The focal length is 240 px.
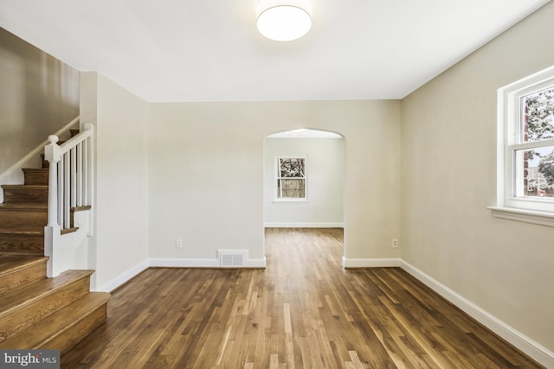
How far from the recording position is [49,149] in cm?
212

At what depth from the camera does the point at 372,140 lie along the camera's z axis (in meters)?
3.66

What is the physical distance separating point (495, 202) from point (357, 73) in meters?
1.84

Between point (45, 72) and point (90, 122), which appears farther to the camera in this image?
point (45, 72)

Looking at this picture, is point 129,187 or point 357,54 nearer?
point 357,54

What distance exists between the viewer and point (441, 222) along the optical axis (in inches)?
109

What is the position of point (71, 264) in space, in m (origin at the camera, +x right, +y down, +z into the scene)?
(-1.99, 0.77, 2.34)

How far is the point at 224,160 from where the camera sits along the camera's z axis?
3682 mm

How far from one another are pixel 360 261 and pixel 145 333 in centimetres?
286

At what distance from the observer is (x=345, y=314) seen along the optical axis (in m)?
2.38

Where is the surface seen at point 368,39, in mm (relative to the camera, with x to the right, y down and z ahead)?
(789, -1256, 2090)

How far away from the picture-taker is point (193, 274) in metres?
3.43

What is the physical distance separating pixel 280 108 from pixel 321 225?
4.16m

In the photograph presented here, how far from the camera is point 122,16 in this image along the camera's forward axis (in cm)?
180

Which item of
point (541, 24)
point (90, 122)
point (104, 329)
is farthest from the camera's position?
point (90, 122)

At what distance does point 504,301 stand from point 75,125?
206 inches

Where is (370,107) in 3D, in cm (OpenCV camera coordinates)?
(142, -116, 365)

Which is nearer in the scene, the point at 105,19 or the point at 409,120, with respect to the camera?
the point at 105,19

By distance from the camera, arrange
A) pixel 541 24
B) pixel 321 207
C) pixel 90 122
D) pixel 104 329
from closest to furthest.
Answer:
pixel 541 24 → pixel 104 329 → pixel 90 122 → pixel 321 207

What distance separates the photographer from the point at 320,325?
220 cm

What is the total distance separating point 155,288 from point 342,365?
91.7 inches

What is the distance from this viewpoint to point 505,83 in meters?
1.99

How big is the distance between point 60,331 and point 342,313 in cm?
231
